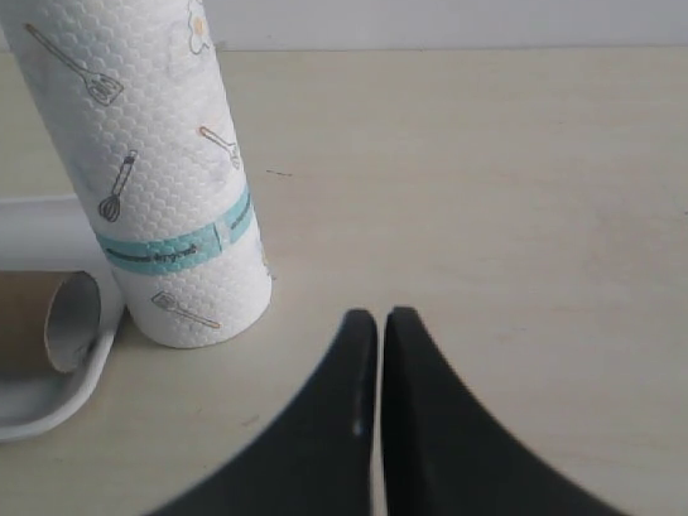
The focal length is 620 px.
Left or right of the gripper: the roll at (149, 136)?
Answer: left
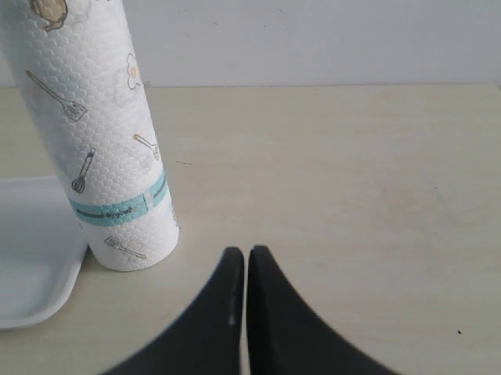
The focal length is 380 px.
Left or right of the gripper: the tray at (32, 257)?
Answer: left
